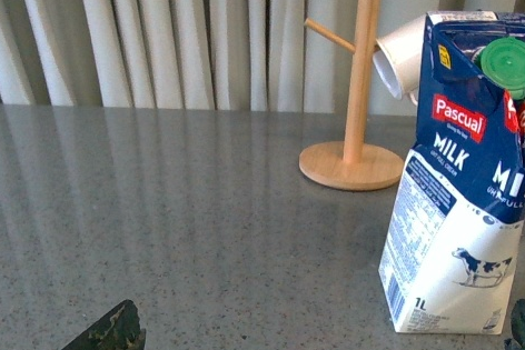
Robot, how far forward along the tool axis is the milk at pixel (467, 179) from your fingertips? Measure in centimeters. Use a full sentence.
To be level with the milk at pixel (467, 179), the gripper must still advance 14.8 cm.
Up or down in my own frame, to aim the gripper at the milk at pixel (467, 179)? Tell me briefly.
Go down.
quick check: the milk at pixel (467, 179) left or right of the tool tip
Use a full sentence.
With the gripper as reference, the milk at pixel (467, 179) sits to the right.
